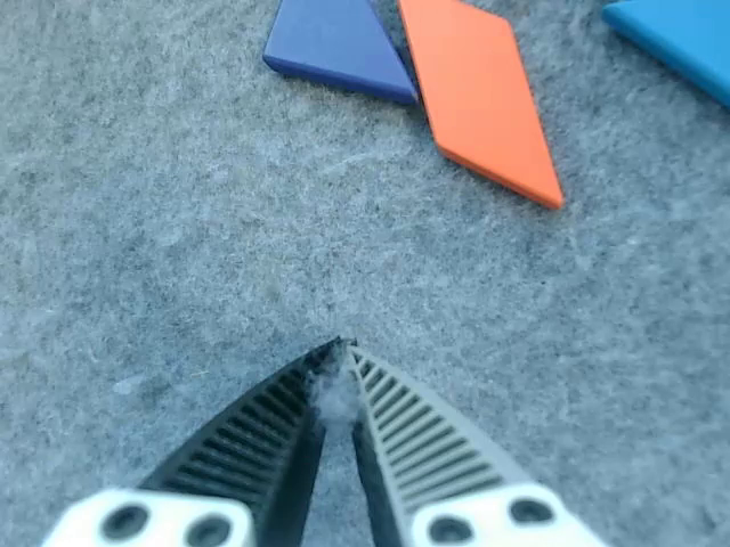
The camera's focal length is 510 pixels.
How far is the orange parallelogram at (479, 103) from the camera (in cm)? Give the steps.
Real size ~ 2.5 cm
Opposite edges: (429, 118), (528, 89)
Size in pixels = sqrt((528 - 429)**2 + (118 - 89)**2) = 103 px
Distance = focal length * real size / size in pixels = 510 * 2.5 / 103 = 12.4 cm
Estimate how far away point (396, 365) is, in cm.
13.6
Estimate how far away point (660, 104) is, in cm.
12.5
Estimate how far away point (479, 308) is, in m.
0.132
